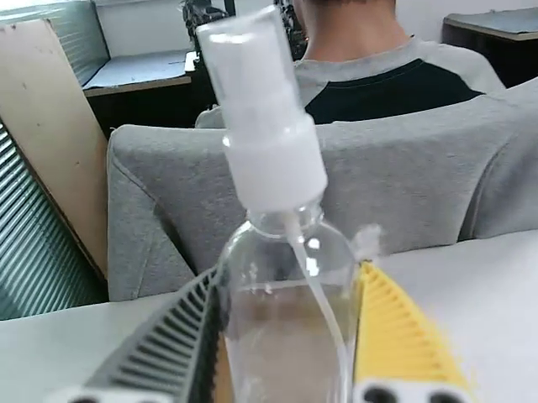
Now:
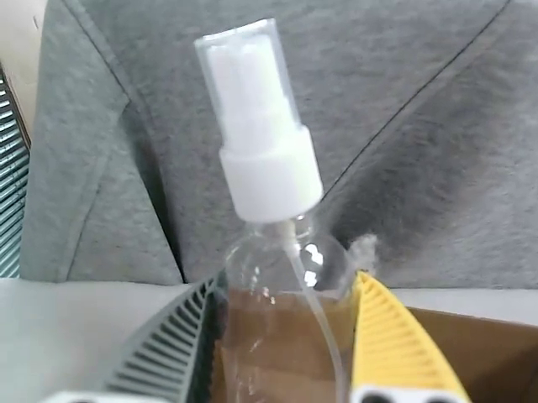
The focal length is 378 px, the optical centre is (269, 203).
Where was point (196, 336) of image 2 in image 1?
on the gripper
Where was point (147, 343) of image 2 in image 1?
on the gripper
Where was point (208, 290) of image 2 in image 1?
on the gripper
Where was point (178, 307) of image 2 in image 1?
on the gripper
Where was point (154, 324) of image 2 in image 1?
on the gripper
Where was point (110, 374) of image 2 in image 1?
on the gripper
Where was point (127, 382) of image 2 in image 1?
on the gripper
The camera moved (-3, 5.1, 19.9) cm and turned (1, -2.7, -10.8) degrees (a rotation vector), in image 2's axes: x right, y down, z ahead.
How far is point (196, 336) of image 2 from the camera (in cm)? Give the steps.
Same point in image 1: it moves with the camera, so can't triangulate
Estimated depth ≈ 9.2 cm
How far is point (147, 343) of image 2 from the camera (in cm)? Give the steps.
Same point in image 1: it moves with the camera, so can't triangulate
Estimated depth ≈ 8.7 cm
